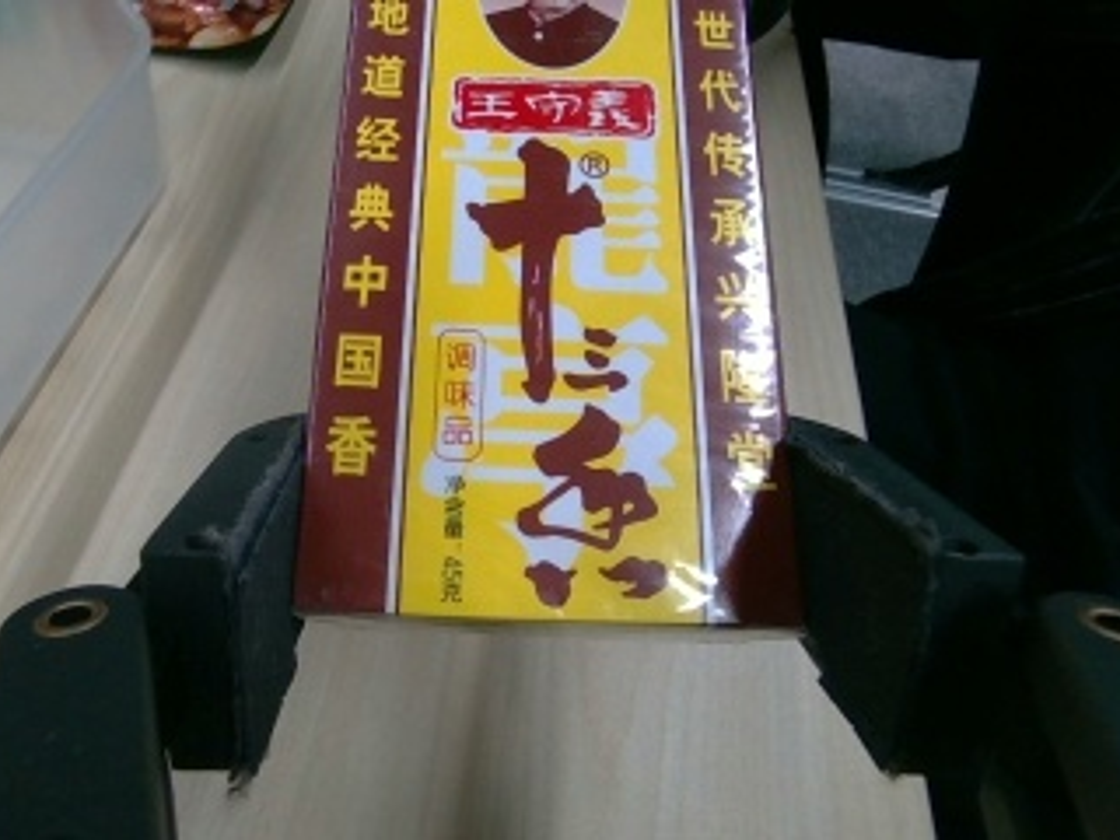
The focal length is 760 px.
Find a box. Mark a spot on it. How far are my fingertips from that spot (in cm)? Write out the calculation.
Where the fingertips would meet: pixel (537, 470), depth ≈ 11.4 cm
Box: pixel (547, 470), depth ≈ 8.9 cm
Ahead = object depth - fingertip depth = 8.9 - 11.4 = -2.5 cm
Right of the fingertips ≈ -0.1 cm
Down from the fingertips ≈ -0.2 cm
Distance = √(ahead² + right² + down²) = √((-2.5)² + (-0.1)² + (-0.2)²) = 2.5 cm
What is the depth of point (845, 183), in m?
1.226
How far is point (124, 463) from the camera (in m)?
0.190
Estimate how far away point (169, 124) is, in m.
0.268
